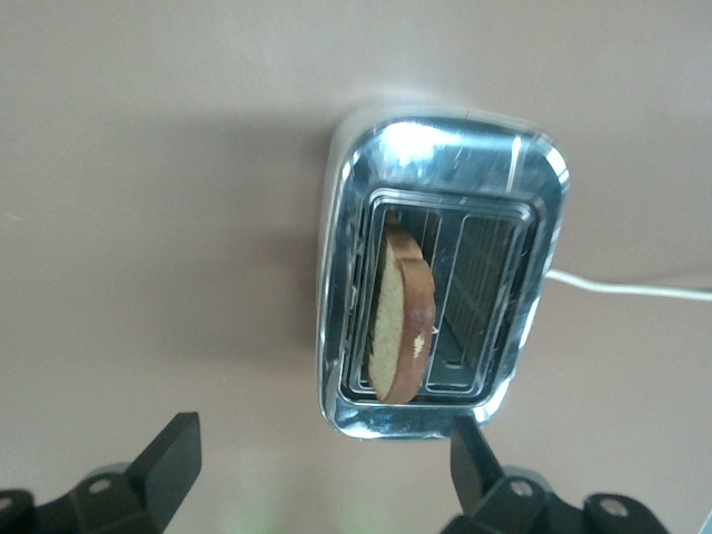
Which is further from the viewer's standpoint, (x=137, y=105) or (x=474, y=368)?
(x=137, y=105)

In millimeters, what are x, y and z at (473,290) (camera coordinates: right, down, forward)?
(90, 17, 339)

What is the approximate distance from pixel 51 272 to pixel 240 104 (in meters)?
0.272

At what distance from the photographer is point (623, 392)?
0.588m

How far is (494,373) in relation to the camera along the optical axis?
1.099 ft

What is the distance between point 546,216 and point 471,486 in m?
0.205

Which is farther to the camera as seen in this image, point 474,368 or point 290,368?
point 290,368

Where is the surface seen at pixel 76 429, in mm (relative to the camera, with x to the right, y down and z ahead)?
(-354, 202, 534)

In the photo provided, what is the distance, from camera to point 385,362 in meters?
0.288

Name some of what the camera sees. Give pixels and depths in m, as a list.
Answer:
- toaster [439, 179]: 0.265 m
- bread [401, 317]: 0.260 m

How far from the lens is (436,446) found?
598 millimetres

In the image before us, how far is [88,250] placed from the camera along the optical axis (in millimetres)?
449

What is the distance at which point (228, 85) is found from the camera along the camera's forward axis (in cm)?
40.1

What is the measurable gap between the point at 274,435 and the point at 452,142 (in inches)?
17.98

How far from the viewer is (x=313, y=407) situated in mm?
553

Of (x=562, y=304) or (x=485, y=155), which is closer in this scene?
(x=485, y=155)

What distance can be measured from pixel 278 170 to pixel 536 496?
388mm

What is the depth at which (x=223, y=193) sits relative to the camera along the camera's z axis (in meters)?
0.439
